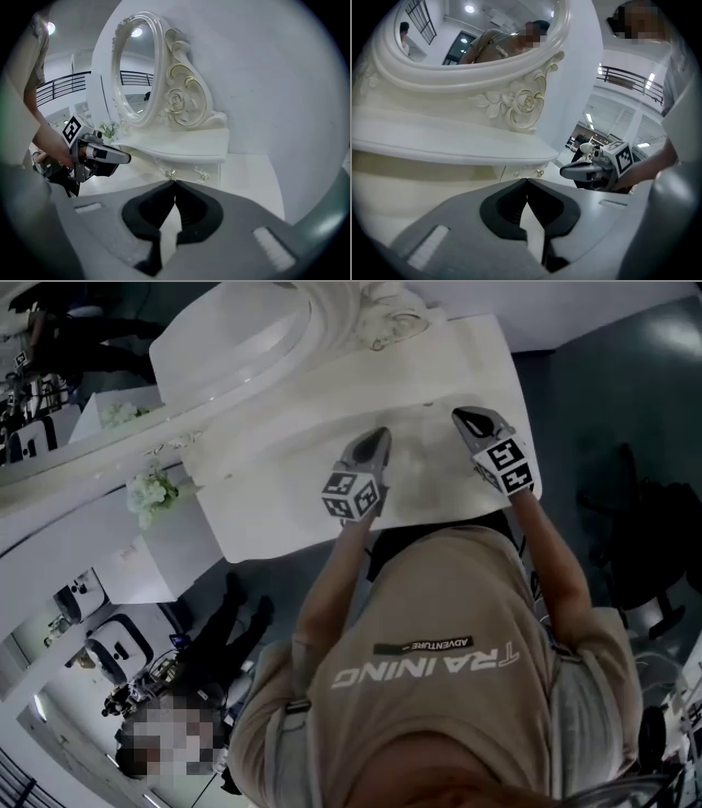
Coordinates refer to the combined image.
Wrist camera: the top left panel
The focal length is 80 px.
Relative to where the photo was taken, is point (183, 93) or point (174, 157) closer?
point (174, 157)

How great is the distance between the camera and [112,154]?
159 millimetres

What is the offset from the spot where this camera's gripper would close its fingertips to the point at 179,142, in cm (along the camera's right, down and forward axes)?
(1.4, -4.6, 7.8)

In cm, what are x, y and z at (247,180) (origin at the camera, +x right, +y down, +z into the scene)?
(15.5, 8.8, 13.3)

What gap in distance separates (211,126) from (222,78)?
0.443 feet

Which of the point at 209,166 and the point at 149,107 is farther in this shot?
the point at 149,107

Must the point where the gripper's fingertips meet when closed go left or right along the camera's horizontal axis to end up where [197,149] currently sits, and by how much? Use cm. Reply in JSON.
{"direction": "right", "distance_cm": 4.3}

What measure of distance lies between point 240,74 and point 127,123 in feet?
2.071

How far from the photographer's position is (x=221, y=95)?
0.195 metres

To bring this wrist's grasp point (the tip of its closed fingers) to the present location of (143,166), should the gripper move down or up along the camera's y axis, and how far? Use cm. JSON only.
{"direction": "down", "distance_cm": 5.5}

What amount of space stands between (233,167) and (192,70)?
0.898 ft

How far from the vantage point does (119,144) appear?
41.3 cm

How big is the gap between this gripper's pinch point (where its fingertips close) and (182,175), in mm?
68

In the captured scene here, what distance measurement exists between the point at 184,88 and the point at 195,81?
0.036 m

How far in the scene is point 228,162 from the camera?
0.675 ft

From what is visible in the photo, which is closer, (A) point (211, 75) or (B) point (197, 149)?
(B) point (197, 149)

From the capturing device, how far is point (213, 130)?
204 millimetres

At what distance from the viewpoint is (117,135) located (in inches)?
26.05

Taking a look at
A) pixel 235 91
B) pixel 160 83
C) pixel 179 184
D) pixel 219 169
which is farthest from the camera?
pixel 160 83

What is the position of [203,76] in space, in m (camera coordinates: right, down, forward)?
(0.080, -0.183, 0.200)

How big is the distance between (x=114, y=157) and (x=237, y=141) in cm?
33.0

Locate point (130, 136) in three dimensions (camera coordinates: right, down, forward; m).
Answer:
(-0.296, -0.014, 0.500)

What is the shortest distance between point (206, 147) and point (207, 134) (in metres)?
0.064

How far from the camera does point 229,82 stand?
6.59 inches

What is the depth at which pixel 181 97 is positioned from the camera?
0.211m

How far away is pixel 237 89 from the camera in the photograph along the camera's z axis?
16.3 cm

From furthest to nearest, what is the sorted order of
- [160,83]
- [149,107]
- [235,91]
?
[149,107] > [160,83] > [235,91]
